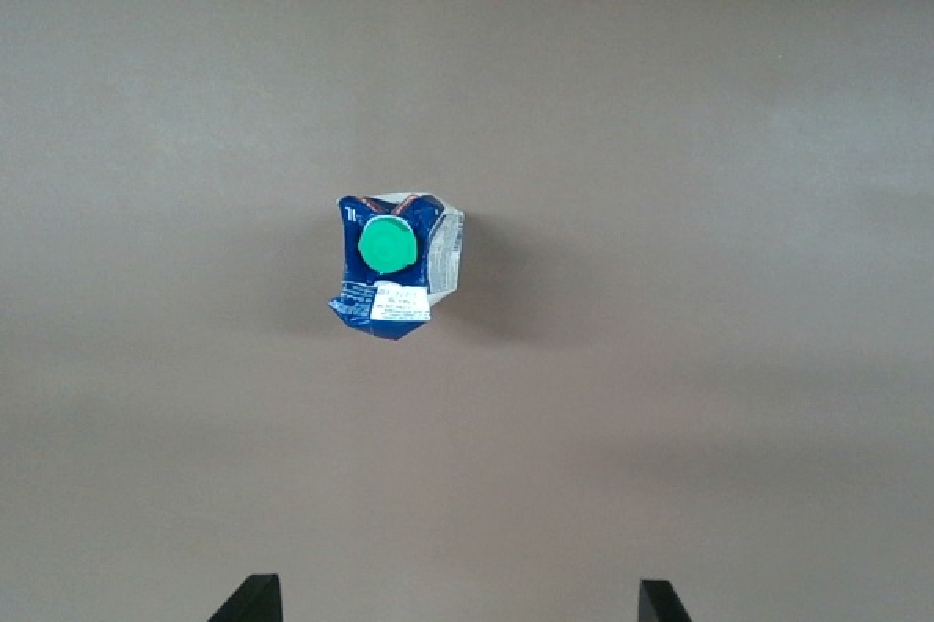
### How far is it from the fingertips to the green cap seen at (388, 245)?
Close to 0.241 metres.

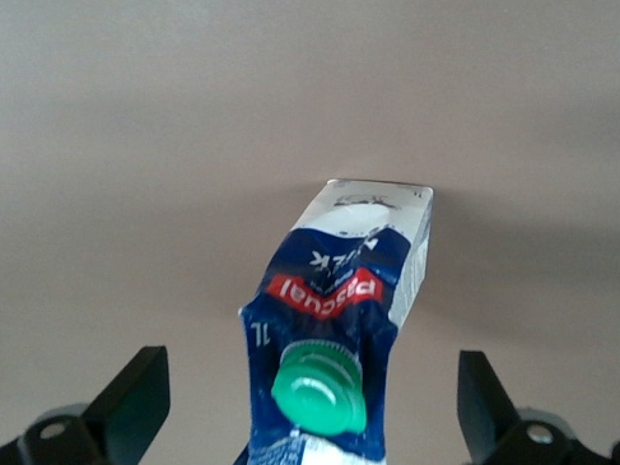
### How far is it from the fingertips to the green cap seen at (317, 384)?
Close to 0.007 metres.

